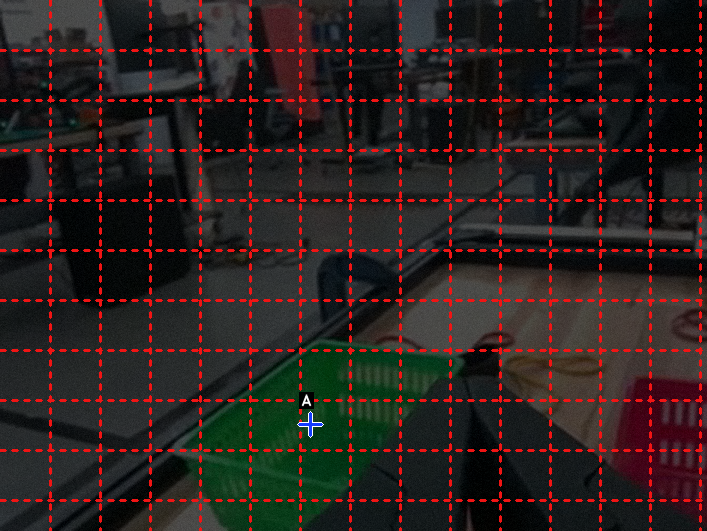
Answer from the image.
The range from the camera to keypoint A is 45.7 cm.
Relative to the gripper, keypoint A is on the left.
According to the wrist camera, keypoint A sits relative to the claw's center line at 18.3 cm down.
